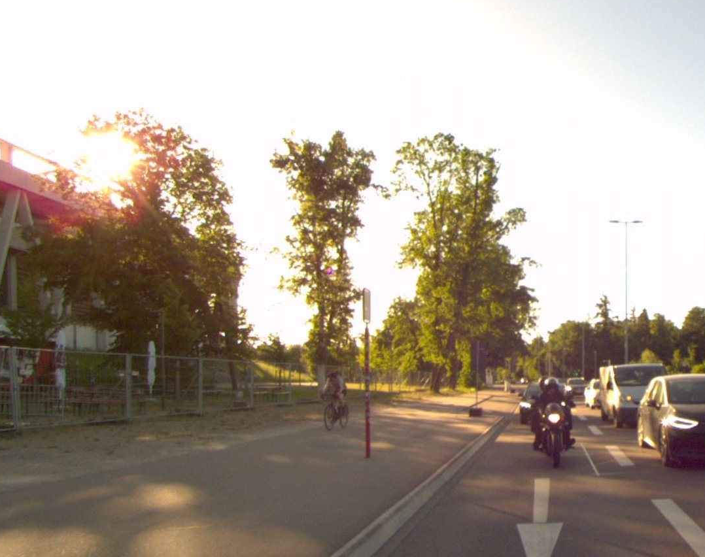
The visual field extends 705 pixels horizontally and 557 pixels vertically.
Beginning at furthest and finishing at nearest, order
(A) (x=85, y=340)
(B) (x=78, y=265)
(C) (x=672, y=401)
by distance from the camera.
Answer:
(A) (x=85, y=340), (B) (x=78, y=265), (C) (x=672, y=401)

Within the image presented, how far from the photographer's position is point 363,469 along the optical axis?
33.7 feet

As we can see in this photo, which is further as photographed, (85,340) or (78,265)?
(85,340)

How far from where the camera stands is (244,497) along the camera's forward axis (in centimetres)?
828

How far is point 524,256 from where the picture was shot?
46.9 m

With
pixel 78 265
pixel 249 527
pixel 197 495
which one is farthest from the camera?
pixel 78 265

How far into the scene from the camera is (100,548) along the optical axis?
20.3ft

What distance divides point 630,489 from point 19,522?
726 cm

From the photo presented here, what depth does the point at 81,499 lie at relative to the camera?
8643mm

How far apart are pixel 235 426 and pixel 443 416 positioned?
8.04 metres

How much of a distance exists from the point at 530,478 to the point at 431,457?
262cm

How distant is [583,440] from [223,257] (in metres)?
37.4

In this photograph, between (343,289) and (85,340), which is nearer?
(343,289)

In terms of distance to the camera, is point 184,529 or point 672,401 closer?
point 184,529

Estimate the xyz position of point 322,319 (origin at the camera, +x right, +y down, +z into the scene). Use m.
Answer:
(-1.66, 2.93, 45.31)

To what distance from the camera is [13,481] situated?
10449 millimetres

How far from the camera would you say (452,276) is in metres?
49.8

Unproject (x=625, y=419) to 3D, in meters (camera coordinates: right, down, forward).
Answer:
(7.67, 3.87, 15.43)

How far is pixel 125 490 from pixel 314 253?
3737cm

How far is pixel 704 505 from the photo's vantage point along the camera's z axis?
6.17m

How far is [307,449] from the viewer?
528 inches

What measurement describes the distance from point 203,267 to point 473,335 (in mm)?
25130

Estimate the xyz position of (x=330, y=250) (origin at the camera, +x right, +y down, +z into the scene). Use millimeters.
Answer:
(-1063, -2130, 51185)
